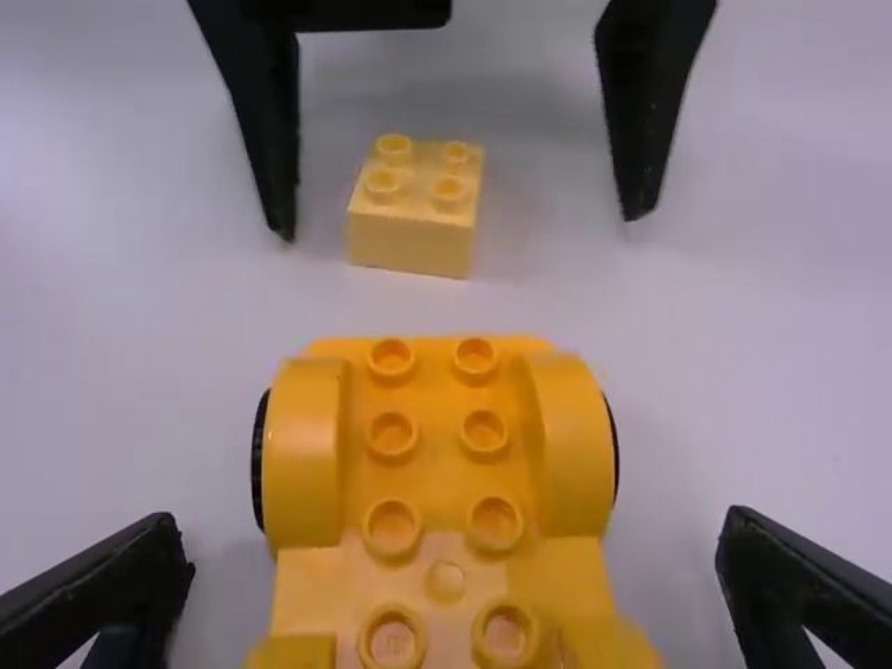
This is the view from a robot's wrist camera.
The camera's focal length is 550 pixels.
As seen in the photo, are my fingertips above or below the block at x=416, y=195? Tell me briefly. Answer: In the photo, the fingertips are below the block at x=416, y=195.
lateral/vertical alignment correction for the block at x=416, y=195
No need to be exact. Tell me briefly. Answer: Shift 1 centimetre left and 5 centimetres up.
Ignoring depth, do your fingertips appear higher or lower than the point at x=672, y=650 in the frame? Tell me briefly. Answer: The fingertips are higher in the frame.
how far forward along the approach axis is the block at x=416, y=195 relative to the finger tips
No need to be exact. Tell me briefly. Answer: About 7 centimetres.
